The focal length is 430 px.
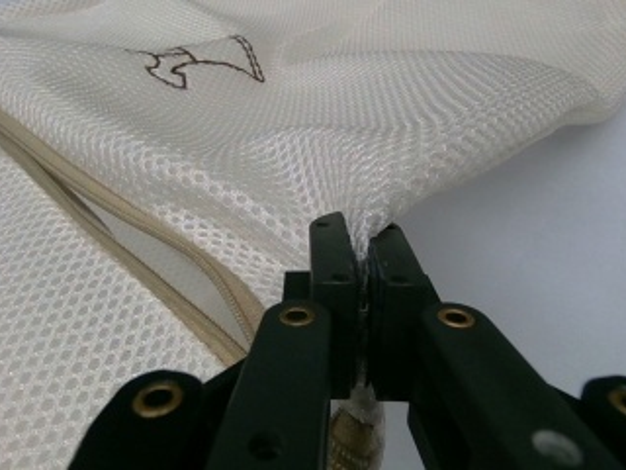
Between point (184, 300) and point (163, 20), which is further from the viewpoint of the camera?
point (163, 20)

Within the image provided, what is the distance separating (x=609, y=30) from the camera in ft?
0.875

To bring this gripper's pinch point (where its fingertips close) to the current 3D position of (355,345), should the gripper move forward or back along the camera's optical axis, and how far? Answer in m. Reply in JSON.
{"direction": "back", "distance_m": 0.032}

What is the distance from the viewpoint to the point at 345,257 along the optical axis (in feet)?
0.279

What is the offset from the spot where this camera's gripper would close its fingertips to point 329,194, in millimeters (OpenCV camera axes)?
(-4, -18, 8)

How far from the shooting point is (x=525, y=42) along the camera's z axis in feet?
0.885

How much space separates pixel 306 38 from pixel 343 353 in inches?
10.43

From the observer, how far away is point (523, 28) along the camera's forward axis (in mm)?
279

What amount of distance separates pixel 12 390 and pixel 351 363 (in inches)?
3.92

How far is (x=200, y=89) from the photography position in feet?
0.726

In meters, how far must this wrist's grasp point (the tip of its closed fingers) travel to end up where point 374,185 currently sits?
0.021

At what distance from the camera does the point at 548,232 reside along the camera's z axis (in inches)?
8.12

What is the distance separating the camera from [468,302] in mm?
194

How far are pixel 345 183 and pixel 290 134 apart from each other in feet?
0.143

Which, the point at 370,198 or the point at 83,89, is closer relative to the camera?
the point at 370,198

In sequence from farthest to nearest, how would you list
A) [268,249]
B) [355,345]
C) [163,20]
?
[163,20]
[268,249]
[355,345]

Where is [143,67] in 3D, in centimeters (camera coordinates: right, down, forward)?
(-8.8, -8.7, 22.1)

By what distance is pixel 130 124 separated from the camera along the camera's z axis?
17.4 cm

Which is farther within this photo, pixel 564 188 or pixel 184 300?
pixel 564 188

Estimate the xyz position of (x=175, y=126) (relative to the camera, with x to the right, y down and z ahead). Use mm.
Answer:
(-63, -49, 193)

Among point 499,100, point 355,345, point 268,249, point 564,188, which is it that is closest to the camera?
point 355,345

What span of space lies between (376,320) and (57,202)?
0.484 ft

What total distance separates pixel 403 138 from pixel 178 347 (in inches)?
3.58

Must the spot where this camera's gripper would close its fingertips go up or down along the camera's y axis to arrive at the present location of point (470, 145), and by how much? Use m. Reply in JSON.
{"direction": "up", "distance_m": 0.034}

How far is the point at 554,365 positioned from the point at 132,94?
22.5cm

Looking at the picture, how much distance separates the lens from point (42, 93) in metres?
0.189

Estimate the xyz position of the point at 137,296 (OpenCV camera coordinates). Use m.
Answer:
(-0.055, 0.019, 0.133)
